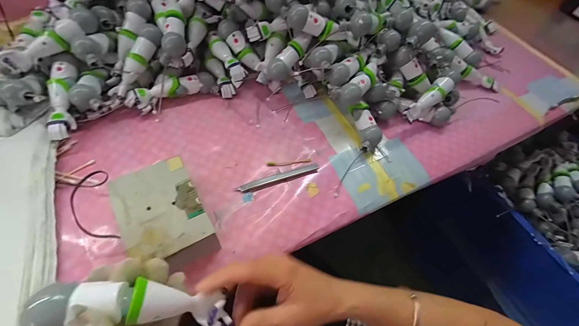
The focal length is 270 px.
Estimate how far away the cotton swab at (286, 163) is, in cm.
43.0
